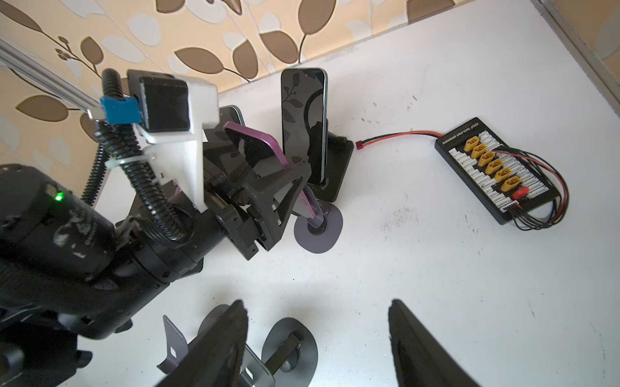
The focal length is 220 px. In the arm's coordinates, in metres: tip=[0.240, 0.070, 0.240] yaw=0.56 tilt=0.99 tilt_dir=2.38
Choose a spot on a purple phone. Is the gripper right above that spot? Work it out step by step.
Purple phone: pixel (270, 157)
Spot straight below the gripper: (377, 311)
Gap right in the picture ≈ -0.069 m
Gap up in the picture ≈ 0.128 m
Picture right, in the arm's axes = (cos(yaw), sin(yaw)) = (cos(0.56), sin(0.56)) = (0.847, 0.531)
Picture up, in the arm's axes = (-sin(yaw), cos(yaw)) = (-0.531, 0.847)
Move = gap right · picture right + gap up · picture up = -0.069 · (0.847, 0.531) + 0.128 · (-0.531, 0.847) = (-0.126, 0.072) m
Target = tip + move = (0.240, 0.070) + (-0.126, 0.072) = (0.114, 0.142) m
Length of the move = √((-0.126)² + 0.072²) = 0.145 m
Lined up (within 0.02 m)? 0.145 ≥ 0.02, so no
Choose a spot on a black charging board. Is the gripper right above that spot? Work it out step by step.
Black charging board: pixel (496, 199)
Spot straight below the gripper: (377, 311)
Gap right in the picture ≈ 0.165 m
Gap up in the picture ≈ 0.120 m
Picture right, in the arm's axes = (cos(yaw), sin(yaw)) = (cos(0.56), sin(0.56)) = (0.847, 0.531)
Picture up, in the arm's axes = (-sin(yaw), cos(yaw)) = (-0.531, 0.847)
Move = gap right · picture right + gap up · picture up = 0.165 · (0.847, 0.531) + 0.120 · (-0.531, 0.847) = (0.076, 0.189) m
Target = tip + move = (0.240, 0.070) + (0.076, 0.189) = (0.316, 0.259) m
Length of the move = √(0.076² + 0.189²) = 0.204 m
Lined up (within 0.02 m)? 0.204 ≥ 0.02, so no
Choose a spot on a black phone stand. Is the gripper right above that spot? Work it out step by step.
Black phone stand: pixel (339, 155)
Spot straight below the gripper: (377, 311)
Gap right in the picture ≈ -0.037 m
Gap up in the picture ≈ 0.237 m
Picture right, in the arm's axes = (cos(yaw), sin(yaw)) = (cos(0.56), sin(0.56)) = (0.847, 0.531)
Picture up, in the arm's axes = (-sin(yaw), cos(yaw)) = (-0.531, 0.847)
Move = gap right · picture right + gap up · picture up = -0.037 · (0.847, 0.531) + 0.237 · (-0.531, 0.847) = (-0.157, 0.181) m
Target = tip + move = (0.240, 0.070) + (-0.157, 0.181) = (0.083, 0.251) m
Length of the move = √((-0.157)² + 0.181²) = 0.240 m
Lined up (within 0.02 m)? 0.240 ≥ 0.02, so no
